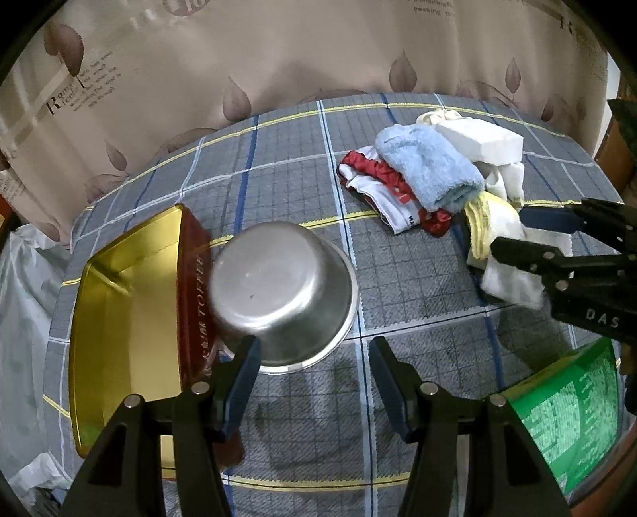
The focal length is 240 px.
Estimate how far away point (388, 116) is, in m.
0.295
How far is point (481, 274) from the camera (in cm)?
17.1
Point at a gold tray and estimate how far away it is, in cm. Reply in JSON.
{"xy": [142, 329], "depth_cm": 20.0}
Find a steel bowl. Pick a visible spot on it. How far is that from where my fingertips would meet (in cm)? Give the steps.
Where the fingertips would meet: at (313, 337), depth ≈ 13.1 cm
Steel bowl: at (282, 286), depth ≈ 15.3 cm
Forward = object depth − fingertip depth = 15.3 − 13.1 = 2.2 cm
Right of the fingertips ≈ -2.0 cm
Down from the fingertips ≈ -2.7 cm
Total distance = √(forward² + right² + down²) = √(2.2² + (-2.0)² + (-2.7)²) = 4.0 cm
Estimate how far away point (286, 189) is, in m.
0.252
